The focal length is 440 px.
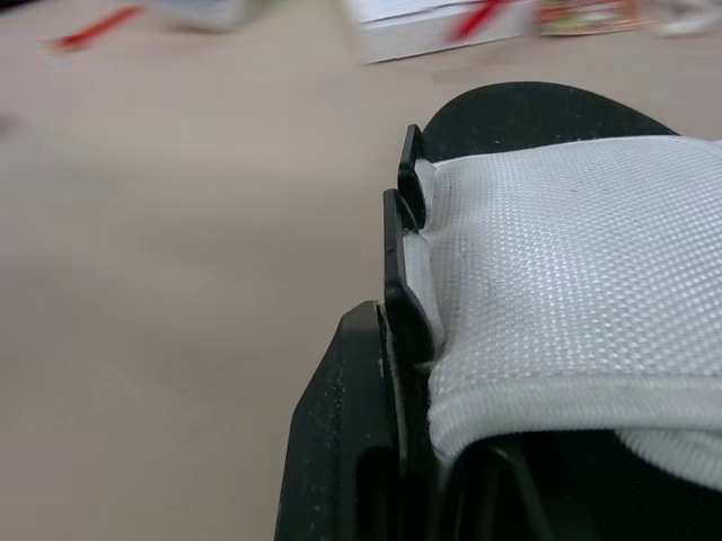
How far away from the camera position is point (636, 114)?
5.58 inches

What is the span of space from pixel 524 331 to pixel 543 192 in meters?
0.046

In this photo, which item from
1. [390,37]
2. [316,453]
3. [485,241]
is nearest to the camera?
[316,453]

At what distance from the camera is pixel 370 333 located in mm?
68

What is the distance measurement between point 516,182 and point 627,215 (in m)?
0.027

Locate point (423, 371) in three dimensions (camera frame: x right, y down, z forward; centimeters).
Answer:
(0.9, 1.5, 6.6)

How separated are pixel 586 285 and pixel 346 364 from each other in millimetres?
41

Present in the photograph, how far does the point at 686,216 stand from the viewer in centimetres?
8.3

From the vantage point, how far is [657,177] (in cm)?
9.6

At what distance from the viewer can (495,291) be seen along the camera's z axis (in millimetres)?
73

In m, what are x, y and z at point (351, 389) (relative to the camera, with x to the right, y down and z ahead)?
(-0.001, 0.016, 0.061)

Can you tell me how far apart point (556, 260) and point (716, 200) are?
0.038 metres

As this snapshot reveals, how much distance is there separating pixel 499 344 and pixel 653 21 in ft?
0.950

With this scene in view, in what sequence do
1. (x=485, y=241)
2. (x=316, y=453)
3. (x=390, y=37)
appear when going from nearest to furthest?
(x=316, y=453), (x=485, y=241), (x=390, y=37)

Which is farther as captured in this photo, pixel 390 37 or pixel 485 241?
pixel 390 37

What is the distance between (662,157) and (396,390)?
8.8cm

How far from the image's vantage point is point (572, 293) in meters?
0.070

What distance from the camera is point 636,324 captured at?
0.206 ft

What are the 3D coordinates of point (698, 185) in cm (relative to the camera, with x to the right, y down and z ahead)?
(7.0, -1.8, 9.0)

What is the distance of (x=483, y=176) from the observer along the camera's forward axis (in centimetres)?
11.3

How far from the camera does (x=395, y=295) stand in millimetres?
65

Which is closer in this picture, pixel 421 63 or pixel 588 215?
pixel 588 215

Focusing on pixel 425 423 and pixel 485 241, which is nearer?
pixel 425 423
